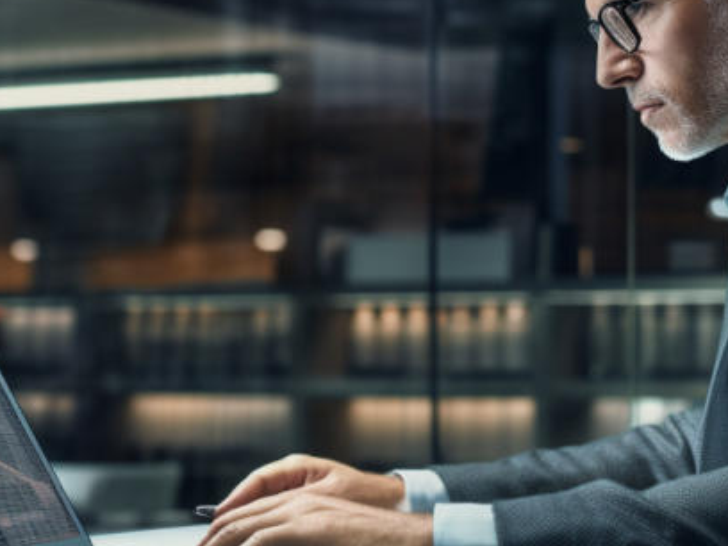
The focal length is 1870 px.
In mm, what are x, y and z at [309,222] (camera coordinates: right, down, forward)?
(-257, -241, 8855)

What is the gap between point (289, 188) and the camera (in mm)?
8832

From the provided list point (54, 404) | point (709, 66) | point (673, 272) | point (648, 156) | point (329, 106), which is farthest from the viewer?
point (329, 106)

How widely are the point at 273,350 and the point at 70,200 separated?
1.29 meters

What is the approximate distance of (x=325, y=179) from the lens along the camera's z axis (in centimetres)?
900

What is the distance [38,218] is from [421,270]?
180 cm

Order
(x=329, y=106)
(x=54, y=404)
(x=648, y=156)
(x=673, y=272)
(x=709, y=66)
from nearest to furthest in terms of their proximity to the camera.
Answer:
(x=709, y=66)
(x=648, y=156)
(x=673, y=272)
(x=54, y=404)
(x=329, y=106)

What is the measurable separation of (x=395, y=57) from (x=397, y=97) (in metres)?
0.20

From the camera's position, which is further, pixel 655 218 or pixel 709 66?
pixel 655 218

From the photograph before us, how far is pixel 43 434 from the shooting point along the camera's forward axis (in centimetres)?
734

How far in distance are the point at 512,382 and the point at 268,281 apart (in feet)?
7.37

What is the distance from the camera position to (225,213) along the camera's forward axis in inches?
338

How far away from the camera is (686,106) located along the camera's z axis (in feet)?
4.89

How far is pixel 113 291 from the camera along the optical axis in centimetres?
811

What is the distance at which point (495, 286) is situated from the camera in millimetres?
6652

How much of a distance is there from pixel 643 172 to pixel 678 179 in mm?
72

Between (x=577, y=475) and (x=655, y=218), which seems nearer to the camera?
(x=577, y=475)

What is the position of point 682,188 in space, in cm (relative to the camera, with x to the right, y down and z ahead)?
(61, -16, 358)

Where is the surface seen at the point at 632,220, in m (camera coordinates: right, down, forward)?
(0.52, -0.10, 3.61)

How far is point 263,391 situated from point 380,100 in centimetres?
235

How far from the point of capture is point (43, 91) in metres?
8.23

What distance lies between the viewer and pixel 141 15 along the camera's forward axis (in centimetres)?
822

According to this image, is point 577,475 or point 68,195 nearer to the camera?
point 577,475
